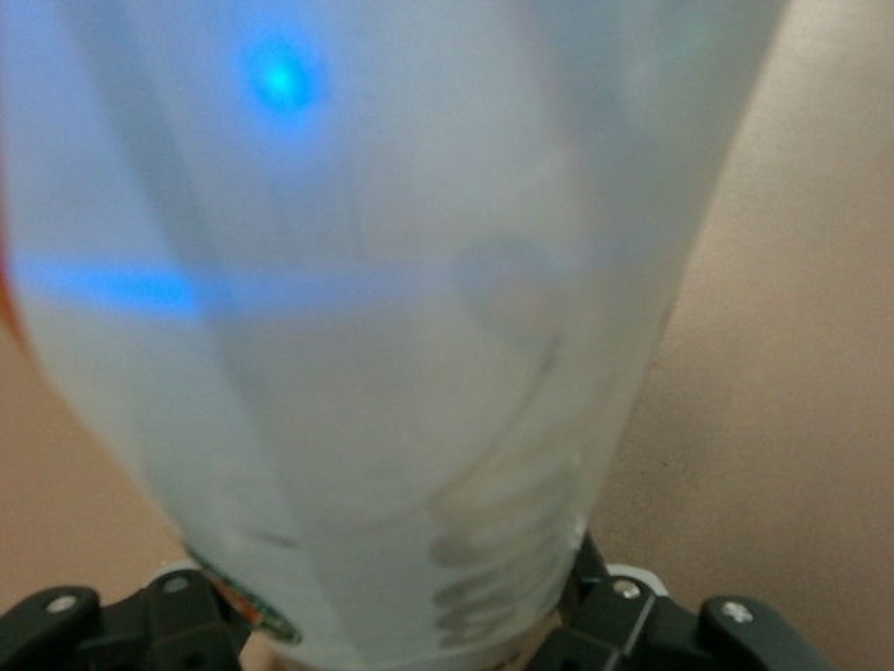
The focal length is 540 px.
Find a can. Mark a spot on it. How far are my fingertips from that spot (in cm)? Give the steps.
Where the fingertips would meet: pixel (417, 546), depth ≈ 16.4 cm
Can: pixel (393, 309), depth ≈ 18.6 cm
Forward = object depth - fingertip depth = 18.6 - 16.4 = 2.2 cm
Right of the fingertips ≈ -1.0 cm
Down from the fingertips ≈ -7.3 cm
Straight-line distance = √(forward² + right² + down²) = √(2.2² + (-1.0)² + (-7.3)²) = 7.7 cm
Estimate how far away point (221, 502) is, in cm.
16.0
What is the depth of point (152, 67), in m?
0.180
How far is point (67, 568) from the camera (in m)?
0.188
